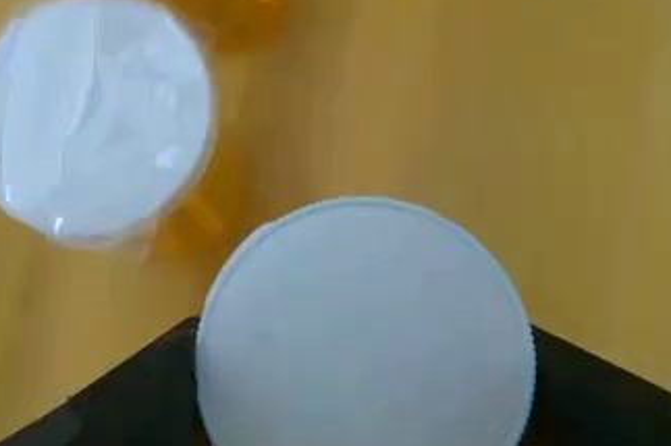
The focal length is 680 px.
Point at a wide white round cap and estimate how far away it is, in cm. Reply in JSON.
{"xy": [364, 337], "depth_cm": 8.9}
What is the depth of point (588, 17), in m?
0.185
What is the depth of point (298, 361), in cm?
9.0
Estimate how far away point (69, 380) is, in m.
0.180
